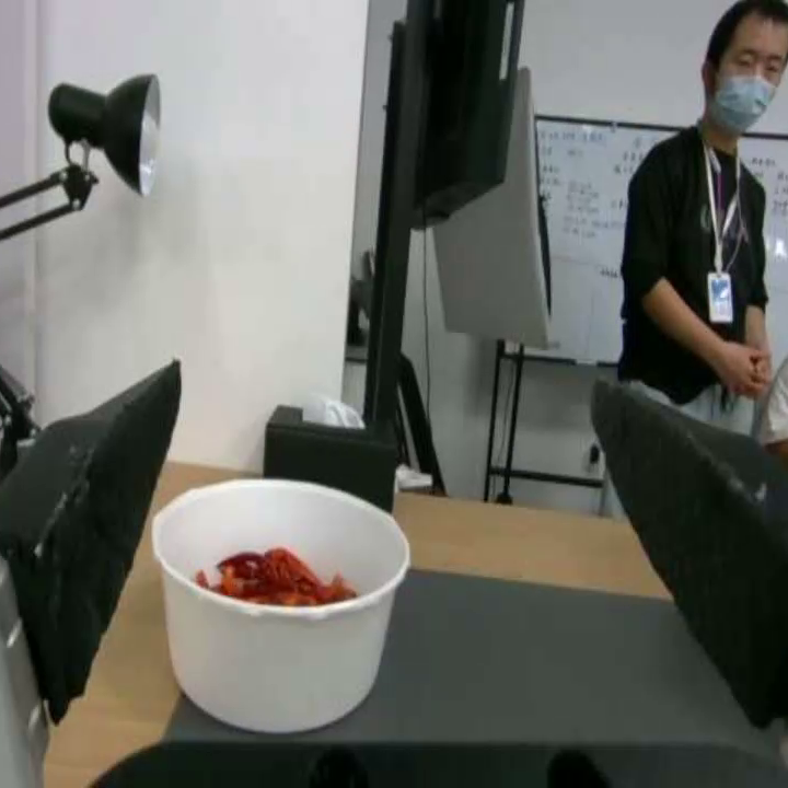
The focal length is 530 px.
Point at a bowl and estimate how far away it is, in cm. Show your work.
Position in the image: (268, 669)
Edge pixels: (165, 606), (392, 606)
Size in the image = 392 − 165 = 227 px
Real size ≈ 18.0 cm
Distance = focal length × real size / size in the image = 530 × 18.0 / 227 = 42.0 cm
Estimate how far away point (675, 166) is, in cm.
158.3
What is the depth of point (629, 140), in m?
2.702
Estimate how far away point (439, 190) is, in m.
0.941
